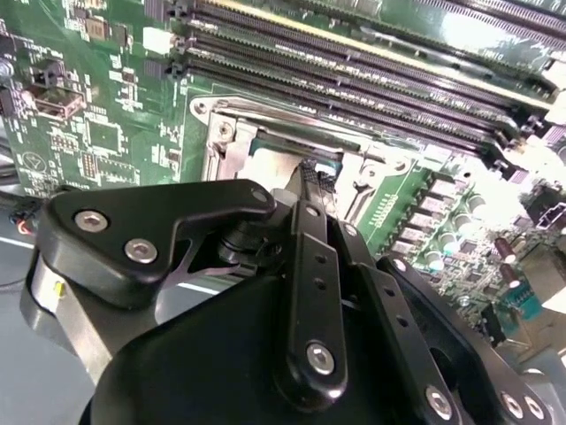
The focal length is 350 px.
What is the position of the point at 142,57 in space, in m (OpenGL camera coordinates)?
(-0.057, 0.063, -0.144)

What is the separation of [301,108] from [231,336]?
0.107 meters

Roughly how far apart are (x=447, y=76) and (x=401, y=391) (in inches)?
4.62

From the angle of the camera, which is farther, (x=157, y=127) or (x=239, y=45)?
(x=157, y=127)

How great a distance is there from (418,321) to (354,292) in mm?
23

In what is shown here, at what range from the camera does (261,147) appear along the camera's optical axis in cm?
15.9

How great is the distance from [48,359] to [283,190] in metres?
0.149

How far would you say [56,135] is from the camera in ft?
0.566

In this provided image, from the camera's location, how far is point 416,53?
0.428 ft

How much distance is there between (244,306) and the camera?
75 mm

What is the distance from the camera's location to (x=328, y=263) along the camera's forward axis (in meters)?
0.091

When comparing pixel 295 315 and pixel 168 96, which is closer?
pixel 295 315

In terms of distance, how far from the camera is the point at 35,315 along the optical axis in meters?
0.080

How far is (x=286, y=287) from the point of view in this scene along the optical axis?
0.081m

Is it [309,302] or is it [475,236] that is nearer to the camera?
[309,302]

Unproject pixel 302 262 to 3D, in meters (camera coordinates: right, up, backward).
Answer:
(0.005, -0.013, -0.086)

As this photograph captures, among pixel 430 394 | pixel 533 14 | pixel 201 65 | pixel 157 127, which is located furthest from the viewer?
pixel 157 127

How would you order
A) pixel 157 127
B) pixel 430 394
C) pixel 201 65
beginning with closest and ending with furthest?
pixel 430 394 → pixel 201 65 → pixel 157 127

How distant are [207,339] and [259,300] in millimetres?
17

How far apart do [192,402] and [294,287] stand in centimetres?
3.2

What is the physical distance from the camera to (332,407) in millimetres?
63

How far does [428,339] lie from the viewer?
0.328 ft

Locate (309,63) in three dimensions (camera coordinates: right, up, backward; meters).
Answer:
(0.011, 0.057, -0.136)
